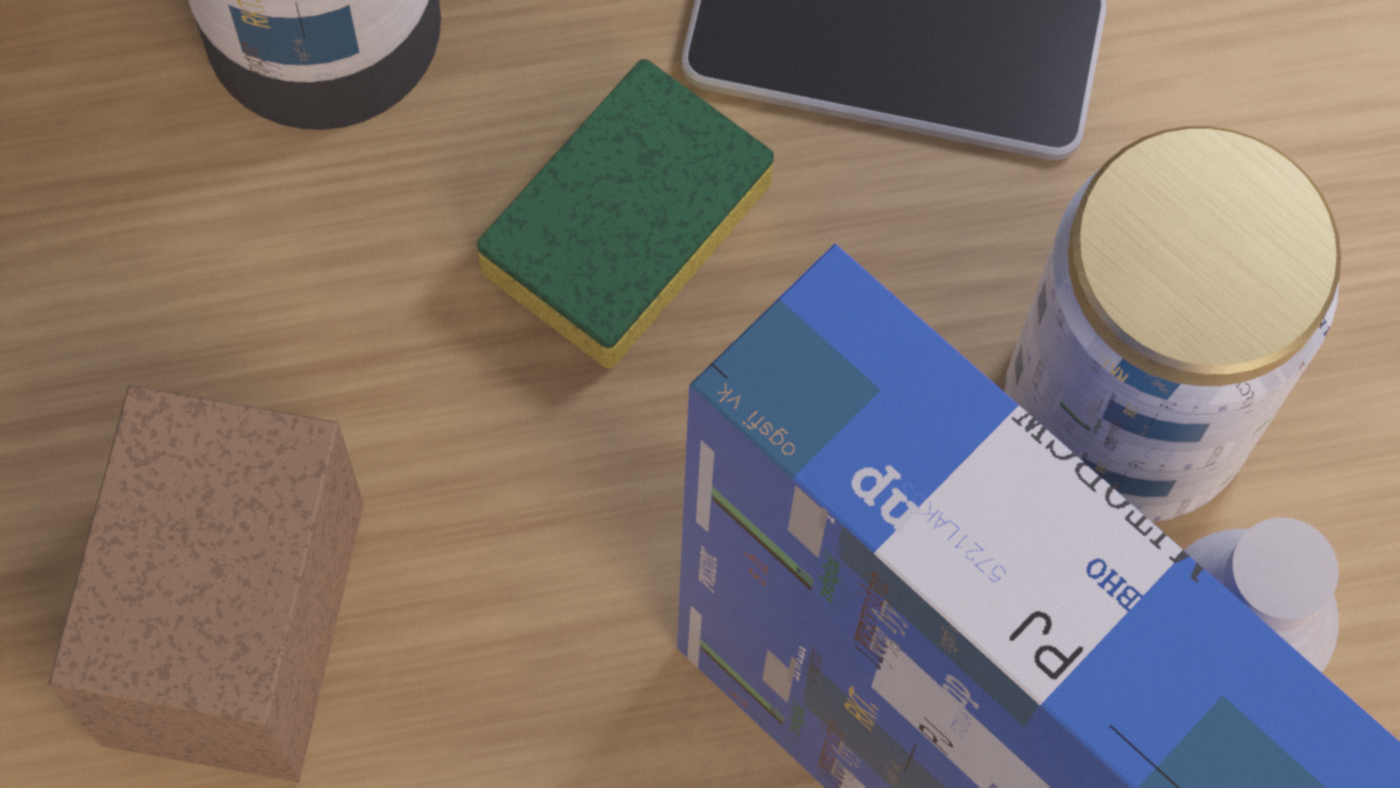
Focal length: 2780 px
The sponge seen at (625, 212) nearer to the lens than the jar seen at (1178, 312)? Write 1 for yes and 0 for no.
0
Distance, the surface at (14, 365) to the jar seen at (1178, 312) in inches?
16.2 inches
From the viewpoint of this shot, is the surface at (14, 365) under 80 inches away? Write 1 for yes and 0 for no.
1
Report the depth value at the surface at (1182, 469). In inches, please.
35.7 inches
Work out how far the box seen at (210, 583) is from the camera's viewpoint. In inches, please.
34.0 inches
